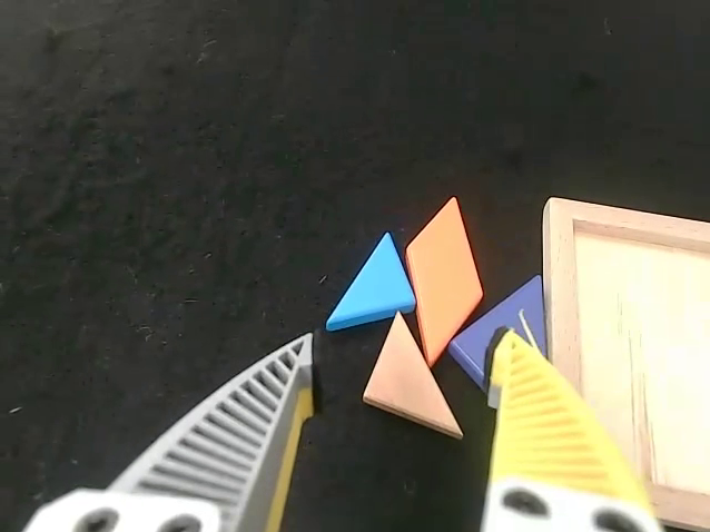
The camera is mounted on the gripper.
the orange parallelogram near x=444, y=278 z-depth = 7.6 inches
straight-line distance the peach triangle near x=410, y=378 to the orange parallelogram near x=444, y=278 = 1.6 inches
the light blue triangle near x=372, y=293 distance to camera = 7.4 inches
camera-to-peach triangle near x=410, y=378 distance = 6.8 inches
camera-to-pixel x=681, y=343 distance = 7.5 inches
